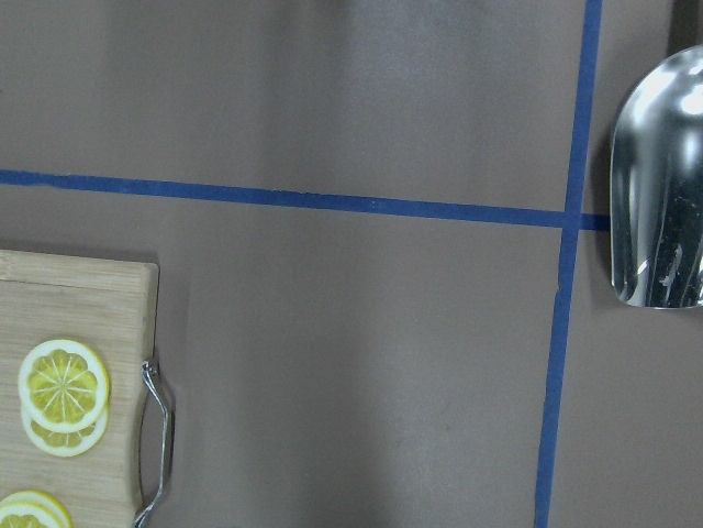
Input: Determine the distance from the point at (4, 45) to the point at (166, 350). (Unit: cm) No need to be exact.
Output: 23 cm.
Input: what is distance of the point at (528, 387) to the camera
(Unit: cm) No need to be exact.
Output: 32 cm.
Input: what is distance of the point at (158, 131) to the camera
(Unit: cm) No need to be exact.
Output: 33 cm.
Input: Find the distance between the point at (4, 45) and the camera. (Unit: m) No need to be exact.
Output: 0.34 m.
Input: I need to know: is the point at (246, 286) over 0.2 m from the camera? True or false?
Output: True.
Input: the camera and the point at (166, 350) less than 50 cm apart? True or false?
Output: True.
